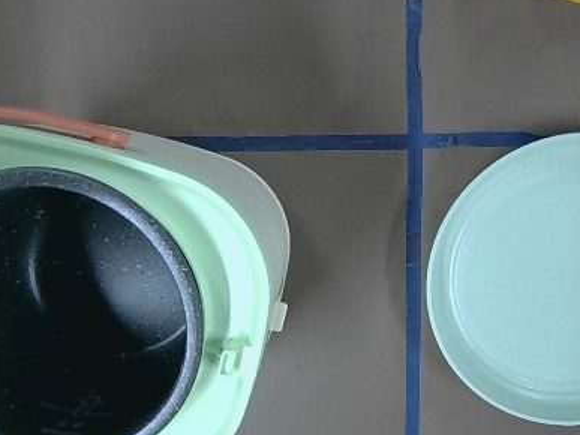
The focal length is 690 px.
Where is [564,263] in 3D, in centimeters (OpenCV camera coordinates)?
(18.8, 3.1, 45.9)

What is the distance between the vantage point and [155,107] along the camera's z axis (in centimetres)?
48.2

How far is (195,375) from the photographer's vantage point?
0.321 meters

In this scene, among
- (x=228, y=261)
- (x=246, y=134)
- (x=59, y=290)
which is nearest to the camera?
(x=228, y=261)

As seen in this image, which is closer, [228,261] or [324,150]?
[228,261]

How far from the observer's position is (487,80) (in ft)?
1.487

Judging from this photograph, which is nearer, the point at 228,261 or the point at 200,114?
the point at 228,261

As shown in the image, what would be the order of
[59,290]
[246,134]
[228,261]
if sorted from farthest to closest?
[246,134], [59,290], [228,261]

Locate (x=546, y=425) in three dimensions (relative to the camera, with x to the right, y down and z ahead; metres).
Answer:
(0.188, 0.153, 0.489)

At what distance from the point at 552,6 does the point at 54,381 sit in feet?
1.254

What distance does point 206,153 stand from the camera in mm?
425

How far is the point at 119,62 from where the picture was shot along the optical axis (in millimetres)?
480

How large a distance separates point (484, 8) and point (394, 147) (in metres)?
0.107

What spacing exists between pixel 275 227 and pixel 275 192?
90 mm

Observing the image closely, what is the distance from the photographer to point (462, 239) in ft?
1.500

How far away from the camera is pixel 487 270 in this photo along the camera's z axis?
0.463 metres

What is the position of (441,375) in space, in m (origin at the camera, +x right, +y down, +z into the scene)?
(0.110, 0.115, 0.492)

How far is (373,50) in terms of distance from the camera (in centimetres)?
45.9

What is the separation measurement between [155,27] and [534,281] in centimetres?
30.6

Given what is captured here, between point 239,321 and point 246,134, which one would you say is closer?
point 239,321

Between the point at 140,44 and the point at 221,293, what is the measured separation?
0.735ft

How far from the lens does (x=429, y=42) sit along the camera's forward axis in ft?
1.489

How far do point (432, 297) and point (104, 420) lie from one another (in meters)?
0.220
